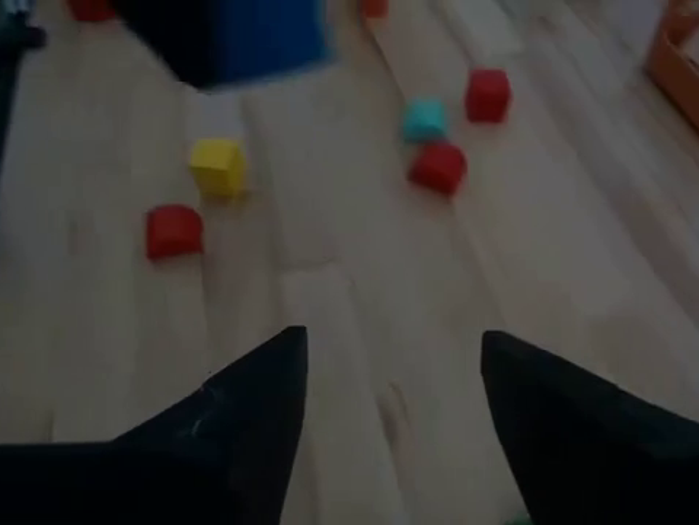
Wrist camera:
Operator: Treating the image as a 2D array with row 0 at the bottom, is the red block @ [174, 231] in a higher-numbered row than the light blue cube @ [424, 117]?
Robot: No.
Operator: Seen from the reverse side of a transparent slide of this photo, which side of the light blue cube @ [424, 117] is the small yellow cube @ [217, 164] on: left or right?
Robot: Right.
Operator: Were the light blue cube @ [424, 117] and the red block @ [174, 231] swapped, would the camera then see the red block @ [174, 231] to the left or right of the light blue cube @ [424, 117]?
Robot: Right.
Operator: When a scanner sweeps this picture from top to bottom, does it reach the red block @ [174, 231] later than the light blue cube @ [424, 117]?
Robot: Yes.
